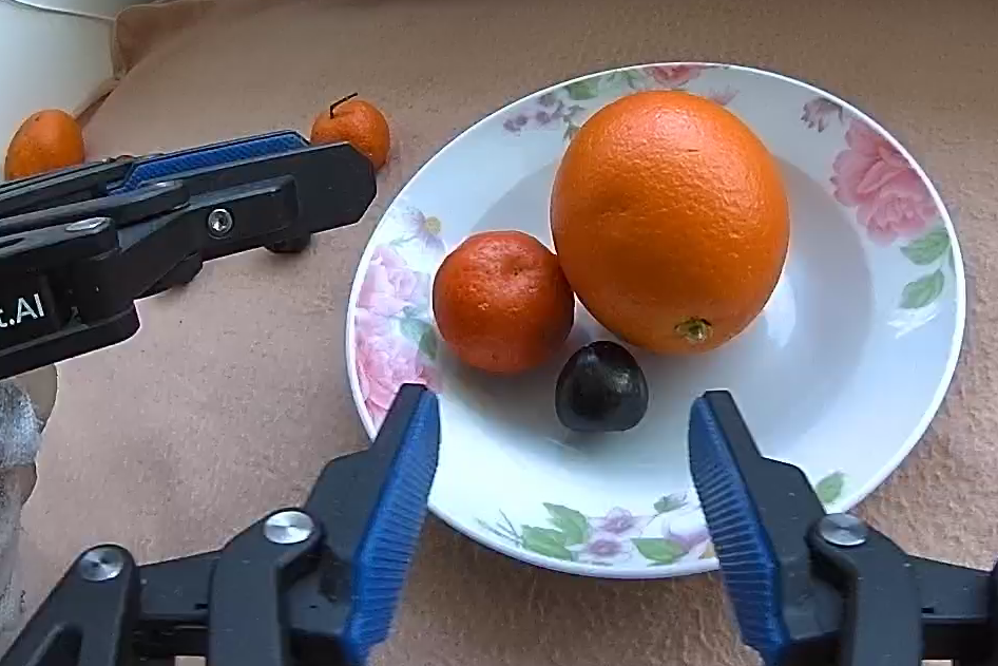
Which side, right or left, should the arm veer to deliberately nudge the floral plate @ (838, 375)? Right.
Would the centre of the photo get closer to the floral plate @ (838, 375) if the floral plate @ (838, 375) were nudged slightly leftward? Yes.
